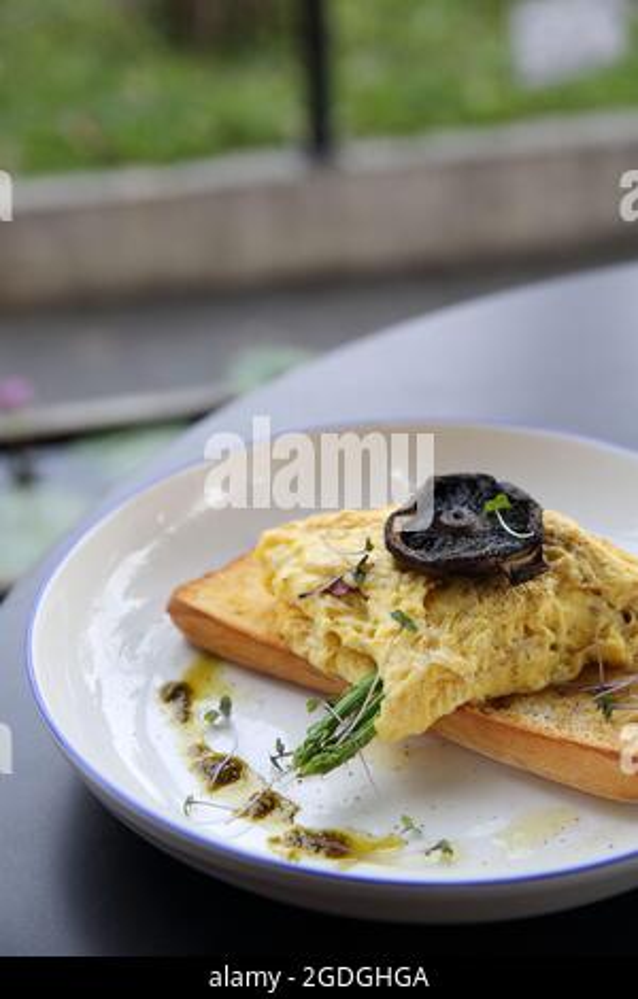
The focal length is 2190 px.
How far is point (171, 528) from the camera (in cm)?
90.9
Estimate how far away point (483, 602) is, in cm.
77.8
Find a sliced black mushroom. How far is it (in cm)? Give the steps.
Pixel: (468, 530)
Edge pixels: (385, 523), (543, 534)
Size in the image = √((543 − 385)² + (534 − 523)²) = 158 px
True size ≈ 5.7 cm
Depth = focal length × true size / size in the image = 2190 × 5.7 / 158 = 79.0 cm
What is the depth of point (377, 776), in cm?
77.1
